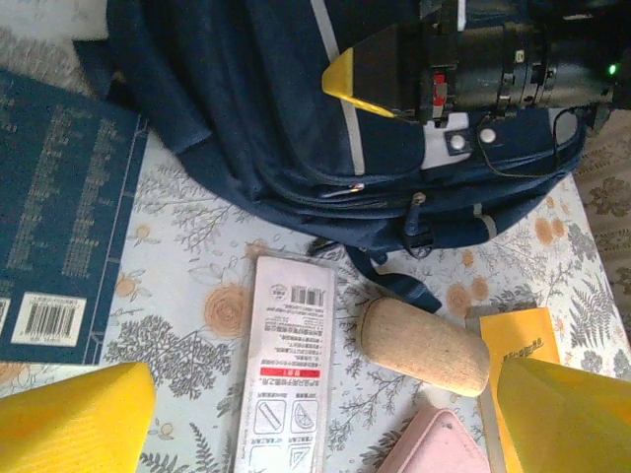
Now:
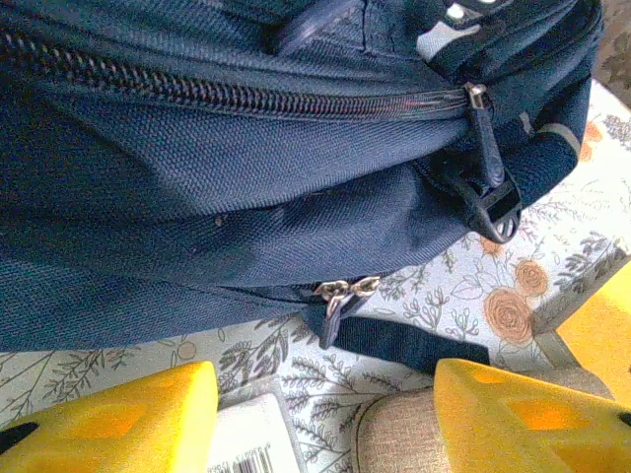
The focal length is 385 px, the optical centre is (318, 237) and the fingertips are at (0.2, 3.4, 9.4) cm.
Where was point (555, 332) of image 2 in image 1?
[478, 319]
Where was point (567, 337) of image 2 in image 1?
[482, 324]
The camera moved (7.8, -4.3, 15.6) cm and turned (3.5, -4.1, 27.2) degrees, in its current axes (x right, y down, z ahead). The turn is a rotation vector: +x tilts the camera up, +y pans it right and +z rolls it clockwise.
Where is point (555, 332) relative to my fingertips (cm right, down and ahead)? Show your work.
Same point in image 1: (478, 319)
Lens distortion: small
With the camera's turn undone = (478, 319) rotated by (-3.5, 4.1, -27.2) degrees = (539, 253)
Disparity in y = 253 − 332 = -79 px
Pixels from centre = 253 − 237 = 16 px
Depth = (focal length × move down − pixels from centre × move ahead) / disparity = (385 × (-4.3) − 16 × 15.6) / (-79) = (-1655.5 − 249.6) / (-79) = -1905.1 / (-79) = 24.1 cm
Right of the camera ≈ 15.0 cm
Down from the camera ≈ 6.1 cm
From the fingertips = (right, down, depth) − fingertips = (15.0, 6.1, 24.1) − (0.2, 3.4, 9.4) = (14.8, 2.7, 14.7) cm
Would closing now pinch that exact spot? no
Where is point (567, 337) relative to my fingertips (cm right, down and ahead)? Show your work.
Same point in image 1: (482, 324)
Lens distortion: small
With the camera's turn undone = (482, 324) rotated by (-3.5, 4.1, -27.2) degrees = (545, 256)
Disparity in y = 256 − 337 = -81 px
Pixels from centre = 256 − 237 = 19 px
Depth = (focal length × move down − pixels from centre × move ahead) / disparity = (385 × (-4.3) − 19 × 15.6) / (-81) = (-1655.5 − 296.4) / (-81) = -1951.9 / (-81) = 24.1 cm
Right of the camera ≈ 15.7 cm
Down from the camera ≈ 6.4 cm
From the fingertips = (right, down, depth) − fingertips = (15.7, 6.4, 24.1) − (0.2, 3.4, 9.4) = (15.5, 3.0, 14.7) cm
Would closing now pinch that exact spot? no
